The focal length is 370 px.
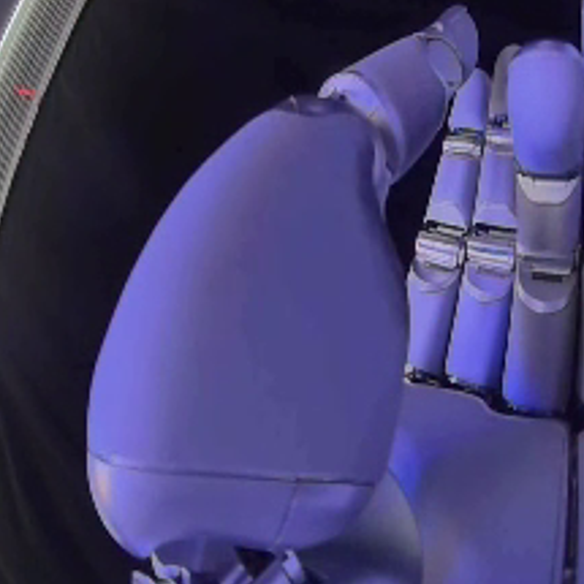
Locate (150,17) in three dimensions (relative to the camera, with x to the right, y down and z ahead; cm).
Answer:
(-46.6, -63.2, 96.1)

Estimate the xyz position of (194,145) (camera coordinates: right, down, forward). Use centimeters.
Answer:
(-23.1, -25.7, 80.8)

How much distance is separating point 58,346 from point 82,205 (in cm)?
32.2

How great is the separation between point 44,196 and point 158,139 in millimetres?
526

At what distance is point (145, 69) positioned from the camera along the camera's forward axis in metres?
0.930

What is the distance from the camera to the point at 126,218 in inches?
35.13

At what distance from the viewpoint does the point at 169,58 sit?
0.888 m

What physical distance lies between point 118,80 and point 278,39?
1.852 feet

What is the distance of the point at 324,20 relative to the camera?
0.683m

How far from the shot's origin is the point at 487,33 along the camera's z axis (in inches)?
21.01

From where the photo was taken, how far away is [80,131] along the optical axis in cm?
103.4

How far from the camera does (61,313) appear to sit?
979 millimetres

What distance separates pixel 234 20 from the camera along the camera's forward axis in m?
0.798

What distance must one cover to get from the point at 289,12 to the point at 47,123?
0.975 metres

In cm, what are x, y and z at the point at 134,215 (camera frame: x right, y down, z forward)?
(-39.5, -13.2, 88.1)

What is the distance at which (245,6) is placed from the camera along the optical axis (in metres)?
0.788
